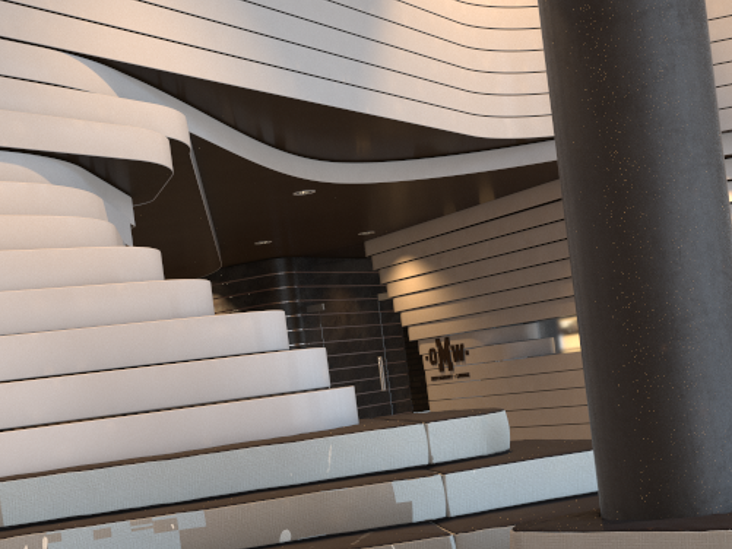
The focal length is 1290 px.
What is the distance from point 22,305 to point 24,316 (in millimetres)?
40

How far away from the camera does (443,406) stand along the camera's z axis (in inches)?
575

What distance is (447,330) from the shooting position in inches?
566

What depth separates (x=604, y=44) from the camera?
2.92 m

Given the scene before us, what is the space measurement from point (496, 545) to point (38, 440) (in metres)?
1.71

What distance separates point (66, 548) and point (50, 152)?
2463mm

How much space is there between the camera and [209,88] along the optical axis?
7.64 meters

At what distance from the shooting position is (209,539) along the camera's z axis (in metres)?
4.39

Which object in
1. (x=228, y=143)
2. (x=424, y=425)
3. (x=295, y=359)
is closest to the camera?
(x=424, y=425)

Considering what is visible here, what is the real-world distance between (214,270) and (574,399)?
4517 mm

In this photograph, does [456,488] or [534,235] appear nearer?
[456,488]

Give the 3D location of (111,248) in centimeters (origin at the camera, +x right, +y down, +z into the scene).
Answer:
(-108, -11, 551)

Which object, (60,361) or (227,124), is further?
(227,124)

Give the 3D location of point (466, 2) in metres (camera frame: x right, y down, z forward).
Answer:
(0.80, -2.16, 10.56)

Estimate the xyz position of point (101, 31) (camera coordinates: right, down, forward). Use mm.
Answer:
(-1347, -1229, 6690)

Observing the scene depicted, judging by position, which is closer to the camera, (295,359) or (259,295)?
(295,359)

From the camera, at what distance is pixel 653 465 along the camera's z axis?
9.34 ft

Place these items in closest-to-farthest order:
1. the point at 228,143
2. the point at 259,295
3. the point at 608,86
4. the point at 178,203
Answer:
the point at 608,86 < the point at 228,143 < the point at 178,203 < the point at 259,295

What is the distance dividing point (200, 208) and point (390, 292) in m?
5.65

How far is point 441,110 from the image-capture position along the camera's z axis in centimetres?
993

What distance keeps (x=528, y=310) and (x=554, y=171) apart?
6.54 ft

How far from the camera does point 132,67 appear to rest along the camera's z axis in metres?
6.96

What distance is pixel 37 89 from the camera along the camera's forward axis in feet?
20.4
